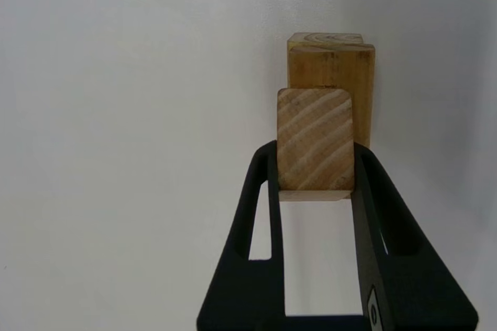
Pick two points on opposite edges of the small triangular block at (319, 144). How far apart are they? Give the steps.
Actual size ≈ 2.4 cm
Edges: (277, 144), (353, 144)
Apparent size = 353 - 277 = 76 px
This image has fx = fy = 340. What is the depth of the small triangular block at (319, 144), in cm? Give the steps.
Distance = focal length · actual size / apparent size = 340 · 2.4 / 76 = 10.7 cm
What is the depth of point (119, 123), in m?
0.189
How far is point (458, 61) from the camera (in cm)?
14.9
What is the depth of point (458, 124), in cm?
16.3
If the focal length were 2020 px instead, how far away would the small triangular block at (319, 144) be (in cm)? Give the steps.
Distance = focal length · actual size / apparent size = 2020 · 2.4 / 76 = 63.8 cm
